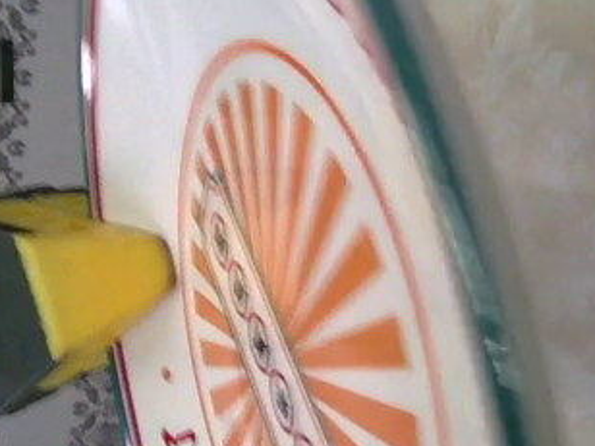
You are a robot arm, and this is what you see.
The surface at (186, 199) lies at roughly 18 cm from the camera.
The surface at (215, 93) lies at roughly 15 cm from the camera.
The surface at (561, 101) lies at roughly 33 cm from the camera.
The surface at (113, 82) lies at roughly 20 cm from the camera.
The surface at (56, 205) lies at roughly 24 cm from the camera.
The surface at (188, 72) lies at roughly 16 cm from the camera.
